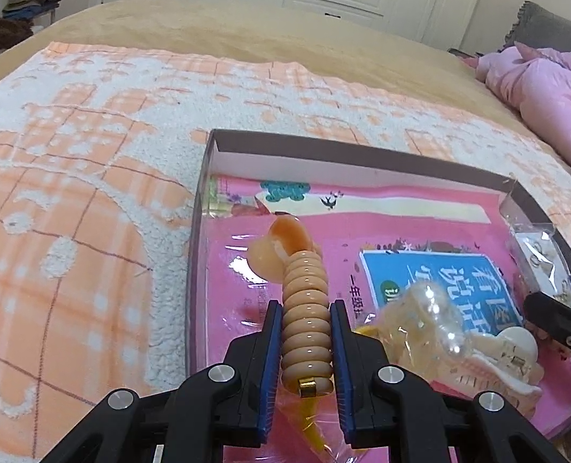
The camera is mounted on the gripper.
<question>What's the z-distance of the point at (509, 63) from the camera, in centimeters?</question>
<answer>83.0 centimeters.</answer>
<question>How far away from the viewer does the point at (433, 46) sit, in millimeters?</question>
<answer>2281 millimeters.</answer>
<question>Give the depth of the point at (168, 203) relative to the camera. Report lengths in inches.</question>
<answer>8.1 inches.</answer>
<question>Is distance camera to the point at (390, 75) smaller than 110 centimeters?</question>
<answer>Yes.</answer>
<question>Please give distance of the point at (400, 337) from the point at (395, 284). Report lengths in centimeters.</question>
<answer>6.3 centimeters.</answer>
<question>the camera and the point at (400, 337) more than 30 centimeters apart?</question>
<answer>No.</answer>
